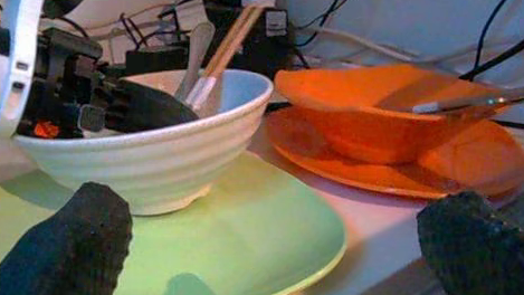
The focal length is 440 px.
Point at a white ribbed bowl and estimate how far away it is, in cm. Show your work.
Pixel: (165, 168)
Endpoints: (61, 184), (261, 121)
Span in pixels = √((261 − 61)² + (184 − 121)²) = 210 px
Physical span ≈ 11.4 cm
Distance from the camera = focal length × physical span ÷ span in pixels = 440 × 11.4 ÷ 210 = 23.9 cm
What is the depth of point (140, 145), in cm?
20.9
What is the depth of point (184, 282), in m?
0.215
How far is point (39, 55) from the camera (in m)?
0.217
